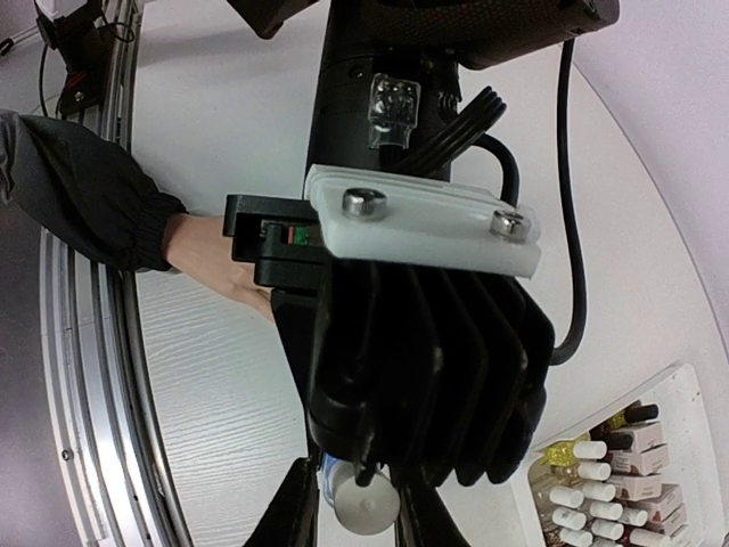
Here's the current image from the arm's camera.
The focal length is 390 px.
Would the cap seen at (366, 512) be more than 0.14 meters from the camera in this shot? no
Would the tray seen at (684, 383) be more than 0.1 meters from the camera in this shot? yes
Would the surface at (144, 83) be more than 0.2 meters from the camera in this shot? yes
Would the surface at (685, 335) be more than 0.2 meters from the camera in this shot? yes
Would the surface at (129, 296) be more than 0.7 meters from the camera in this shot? no
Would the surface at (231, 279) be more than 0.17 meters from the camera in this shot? yes
